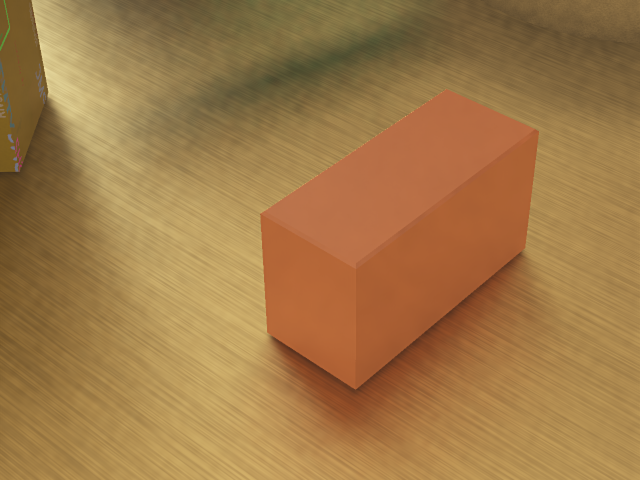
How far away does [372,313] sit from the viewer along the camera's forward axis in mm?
375

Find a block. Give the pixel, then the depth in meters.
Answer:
(396, 234), 0.366 meters

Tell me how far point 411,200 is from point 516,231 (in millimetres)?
64

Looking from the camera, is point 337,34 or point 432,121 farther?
point 337,34

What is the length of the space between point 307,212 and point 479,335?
76 millimetres

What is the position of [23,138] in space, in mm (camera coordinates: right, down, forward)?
(-116, -40, 485)

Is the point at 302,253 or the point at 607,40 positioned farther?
the point at 607,40

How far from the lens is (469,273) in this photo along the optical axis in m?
0.414

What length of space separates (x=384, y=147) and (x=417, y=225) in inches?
1.52

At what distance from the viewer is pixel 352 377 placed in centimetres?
38.6

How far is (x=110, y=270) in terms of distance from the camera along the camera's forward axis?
1.428 feet

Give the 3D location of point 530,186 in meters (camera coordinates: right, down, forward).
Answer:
(0.072, -0.018, 0.421)

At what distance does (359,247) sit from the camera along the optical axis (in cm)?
36.2

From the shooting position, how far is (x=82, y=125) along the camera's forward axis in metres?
0.505

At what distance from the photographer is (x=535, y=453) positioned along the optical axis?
14.51 inches

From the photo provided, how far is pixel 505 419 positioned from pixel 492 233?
6.7 cm

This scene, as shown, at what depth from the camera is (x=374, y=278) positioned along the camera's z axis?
1.202ft

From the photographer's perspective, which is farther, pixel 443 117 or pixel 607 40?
pixel 607 40
